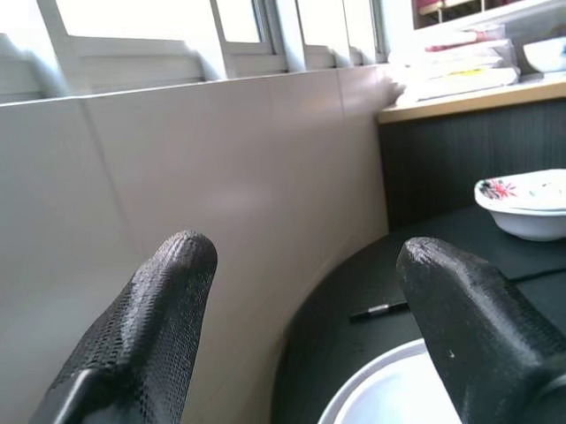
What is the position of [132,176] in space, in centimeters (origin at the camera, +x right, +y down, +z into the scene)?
(-10.1, -2.4, 23.5)

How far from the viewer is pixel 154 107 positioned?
0.819 feet

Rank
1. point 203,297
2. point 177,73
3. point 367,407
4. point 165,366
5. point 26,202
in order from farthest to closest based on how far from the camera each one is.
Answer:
1. point 177,73
2. point 367,407
3. point 26,202
4. point 203,297
5. point 165,366

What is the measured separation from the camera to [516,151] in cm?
59.9

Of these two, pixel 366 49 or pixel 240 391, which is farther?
pixel 366 49

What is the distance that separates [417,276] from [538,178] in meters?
0.525

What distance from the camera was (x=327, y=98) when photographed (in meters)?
0.503

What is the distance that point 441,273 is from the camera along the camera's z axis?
77mm

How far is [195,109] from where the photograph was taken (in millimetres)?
283

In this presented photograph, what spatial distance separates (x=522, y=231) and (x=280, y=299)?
0.304m

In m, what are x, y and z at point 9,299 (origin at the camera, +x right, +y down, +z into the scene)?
(-0.137, 0.043, 0.176)

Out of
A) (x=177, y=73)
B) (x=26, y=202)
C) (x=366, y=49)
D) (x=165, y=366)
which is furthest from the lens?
(x=366, y=49)

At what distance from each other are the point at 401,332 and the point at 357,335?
0.041 metres

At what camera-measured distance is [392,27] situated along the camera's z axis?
1.012m

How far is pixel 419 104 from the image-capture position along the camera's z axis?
65.9cm

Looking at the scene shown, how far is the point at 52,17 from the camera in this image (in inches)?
9.47

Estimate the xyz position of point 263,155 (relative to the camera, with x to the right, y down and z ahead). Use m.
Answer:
(-0.023, -0.058, 0.364)

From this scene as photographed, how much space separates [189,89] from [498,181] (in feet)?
1.471

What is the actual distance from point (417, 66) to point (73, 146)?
27.76 inches

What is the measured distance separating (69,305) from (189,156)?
132 mm

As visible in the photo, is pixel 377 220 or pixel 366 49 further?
pixel 366 49

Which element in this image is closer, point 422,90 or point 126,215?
point 126,215

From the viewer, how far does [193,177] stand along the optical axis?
28.0 cm
